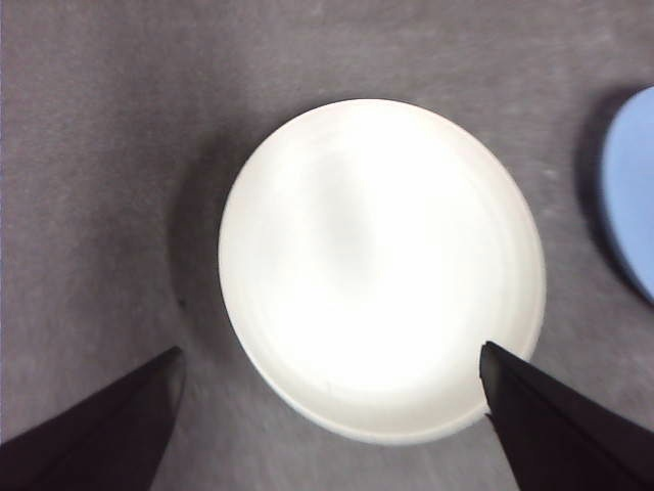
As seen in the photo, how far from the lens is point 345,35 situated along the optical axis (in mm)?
333

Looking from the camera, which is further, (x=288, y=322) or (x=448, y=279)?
(x=448, y=279)

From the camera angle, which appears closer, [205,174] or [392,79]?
[205,174]

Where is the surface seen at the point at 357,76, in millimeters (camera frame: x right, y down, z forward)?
(16, -120, 328)

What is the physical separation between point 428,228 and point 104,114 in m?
0.214

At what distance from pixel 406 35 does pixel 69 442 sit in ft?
1.120

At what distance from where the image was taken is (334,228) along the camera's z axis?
0.977 ft

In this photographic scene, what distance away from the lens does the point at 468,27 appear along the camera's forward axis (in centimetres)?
36.1

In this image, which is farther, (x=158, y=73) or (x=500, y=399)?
(x=158, y=73)

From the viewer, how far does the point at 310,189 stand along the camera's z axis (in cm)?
29.8

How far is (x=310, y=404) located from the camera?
252 mm

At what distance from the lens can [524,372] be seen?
3.98 inches

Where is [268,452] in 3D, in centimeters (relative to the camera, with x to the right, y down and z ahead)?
(-3.7, 11.6, 26.2)

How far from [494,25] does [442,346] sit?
25.5cm

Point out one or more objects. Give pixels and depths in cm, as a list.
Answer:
- blue plate (634,194): 35.5 cm
- white plate (378,265): 29.8 cm

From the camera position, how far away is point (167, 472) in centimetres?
24.7

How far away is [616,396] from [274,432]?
236mm

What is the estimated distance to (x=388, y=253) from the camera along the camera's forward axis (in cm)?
30.2
